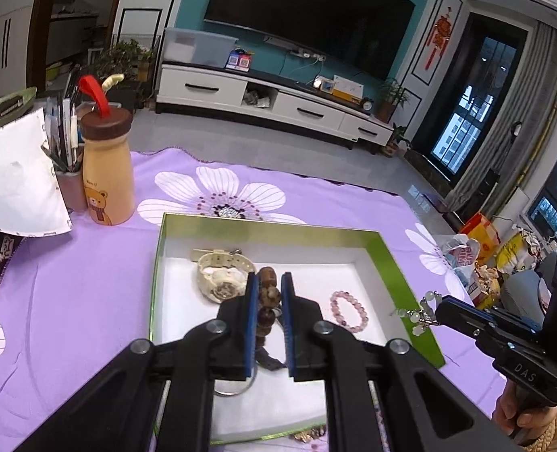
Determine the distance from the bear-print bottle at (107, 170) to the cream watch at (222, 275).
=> It's about 17.5cm.
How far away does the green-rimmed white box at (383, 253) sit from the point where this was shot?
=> 31.4cm.
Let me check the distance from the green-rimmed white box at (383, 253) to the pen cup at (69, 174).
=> Roughly 42.3cm in a straight line.
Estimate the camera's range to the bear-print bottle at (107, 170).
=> Looks like 22.5cm.
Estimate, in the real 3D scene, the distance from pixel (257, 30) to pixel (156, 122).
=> I get 101.8cm.
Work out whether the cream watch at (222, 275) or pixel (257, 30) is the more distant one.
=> Pixel (257, 30) lies farther out.
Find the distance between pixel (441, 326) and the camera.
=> About 33.5cm from the camera.
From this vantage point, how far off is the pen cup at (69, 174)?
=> About 21.9cm from the camera.
